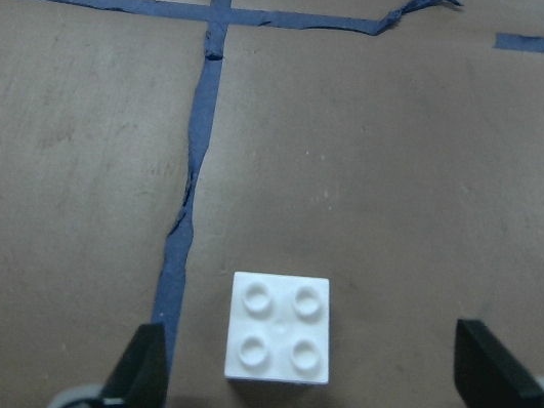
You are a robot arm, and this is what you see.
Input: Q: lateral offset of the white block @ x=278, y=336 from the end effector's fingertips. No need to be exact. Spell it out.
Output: Ten millimetres left
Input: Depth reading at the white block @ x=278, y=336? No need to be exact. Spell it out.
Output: One hundred fifty millimetres
